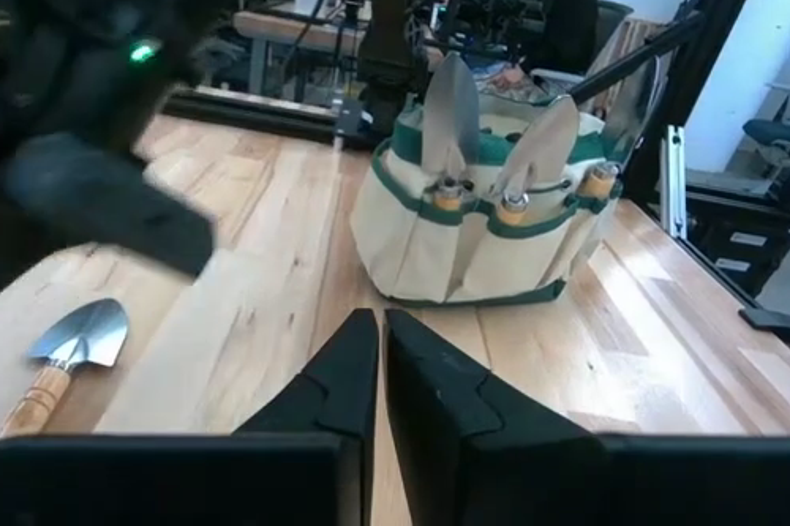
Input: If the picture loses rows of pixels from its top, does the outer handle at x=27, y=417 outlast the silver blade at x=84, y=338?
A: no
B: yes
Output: B
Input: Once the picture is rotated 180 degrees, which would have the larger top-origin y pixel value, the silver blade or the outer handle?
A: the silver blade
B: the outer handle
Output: A
